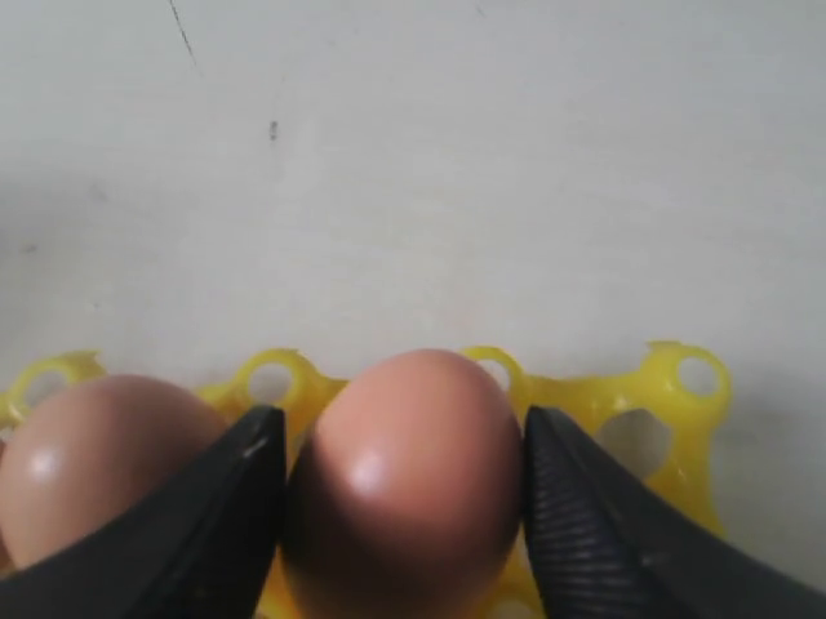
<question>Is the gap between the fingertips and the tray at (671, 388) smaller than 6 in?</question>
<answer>yes</answer>
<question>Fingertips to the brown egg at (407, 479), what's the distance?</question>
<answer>About 2.3 cm.</answer>
